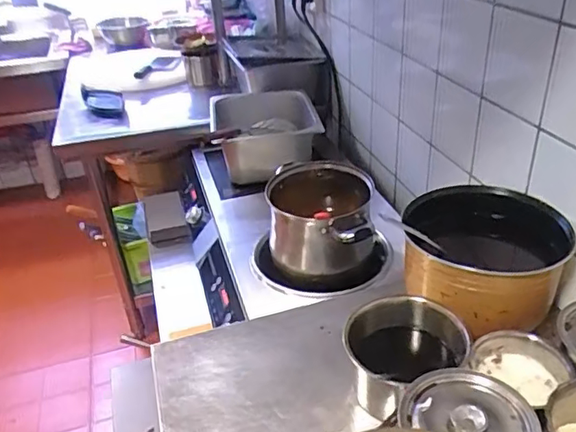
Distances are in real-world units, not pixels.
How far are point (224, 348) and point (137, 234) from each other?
130.7 cm

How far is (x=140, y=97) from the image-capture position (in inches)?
68.93

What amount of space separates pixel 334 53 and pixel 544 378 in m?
1.03

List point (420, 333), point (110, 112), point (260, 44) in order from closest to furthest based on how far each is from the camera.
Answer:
point (420, 333)
point (260, 44)
point (110, 112)

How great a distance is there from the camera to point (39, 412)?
70.30 inches

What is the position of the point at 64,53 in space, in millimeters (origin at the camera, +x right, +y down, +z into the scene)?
(-965, -703, 2420)

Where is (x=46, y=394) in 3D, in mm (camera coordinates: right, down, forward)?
(-782, 582, 1821)

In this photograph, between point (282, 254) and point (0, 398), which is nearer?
point (282, 254)

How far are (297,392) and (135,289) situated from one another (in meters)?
1.35

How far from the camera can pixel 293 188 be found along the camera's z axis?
1.10m

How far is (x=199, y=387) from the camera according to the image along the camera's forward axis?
0.73 m

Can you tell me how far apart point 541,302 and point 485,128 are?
16.48 inches

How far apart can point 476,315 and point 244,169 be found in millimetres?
781

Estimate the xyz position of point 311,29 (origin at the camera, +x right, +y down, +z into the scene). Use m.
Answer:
(0.074, -0.576, 1.677)

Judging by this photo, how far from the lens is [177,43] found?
1.91m

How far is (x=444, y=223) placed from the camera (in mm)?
816

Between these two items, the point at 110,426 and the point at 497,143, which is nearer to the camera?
the point at 497,143

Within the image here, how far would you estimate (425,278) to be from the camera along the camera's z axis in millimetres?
750

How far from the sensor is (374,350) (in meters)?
0.74

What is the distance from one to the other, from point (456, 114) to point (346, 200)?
0.895ft

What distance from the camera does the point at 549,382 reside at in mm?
629

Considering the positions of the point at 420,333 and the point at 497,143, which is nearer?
the point at 420,333

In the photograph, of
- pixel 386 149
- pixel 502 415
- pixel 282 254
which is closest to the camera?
pixel 502 415
